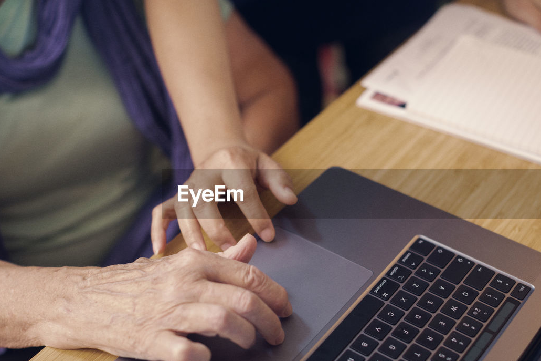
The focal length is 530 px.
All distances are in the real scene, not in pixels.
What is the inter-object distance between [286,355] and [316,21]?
4.32ft

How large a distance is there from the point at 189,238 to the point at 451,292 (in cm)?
31

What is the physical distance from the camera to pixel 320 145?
0.80m

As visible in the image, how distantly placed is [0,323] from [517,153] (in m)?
0.70

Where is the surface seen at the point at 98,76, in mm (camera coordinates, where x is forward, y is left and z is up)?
(933, 299, 180)

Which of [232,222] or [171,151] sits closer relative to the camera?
[232,222]

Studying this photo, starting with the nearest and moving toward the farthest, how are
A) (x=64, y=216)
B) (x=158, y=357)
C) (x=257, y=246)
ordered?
(x=158, y=357) → (x=257, y=246) → (x=64, y=216)

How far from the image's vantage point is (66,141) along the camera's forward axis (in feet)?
2.96

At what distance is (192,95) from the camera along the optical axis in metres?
0.85

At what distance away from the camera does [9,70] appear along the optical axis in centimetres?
83

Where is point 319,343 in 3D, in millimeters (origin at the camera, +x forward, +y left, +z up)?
(533, -49, -164)

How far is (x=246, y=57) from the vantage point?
110 cm

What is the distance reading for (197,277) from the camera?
541 mm

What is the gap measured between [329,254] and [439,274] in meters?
0.12

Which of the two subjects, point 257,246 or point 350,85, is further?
point 350,85

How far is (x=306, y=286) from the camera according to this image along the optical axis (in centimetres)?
59

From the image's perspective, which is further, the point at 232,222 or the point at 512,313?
the point at 232,222

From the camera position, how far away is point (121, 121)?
944 millimetres

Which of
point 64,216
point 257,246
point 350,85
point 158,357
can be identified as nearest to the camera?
point 158,357

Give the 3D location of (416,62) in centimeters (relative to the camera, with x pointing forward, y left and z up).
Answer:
(91, -25, 20)

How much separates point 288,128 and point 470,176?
1.37 ft

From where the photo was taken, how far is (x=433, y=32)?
980 mm

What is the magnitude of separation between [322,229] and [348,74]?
145 centimetres
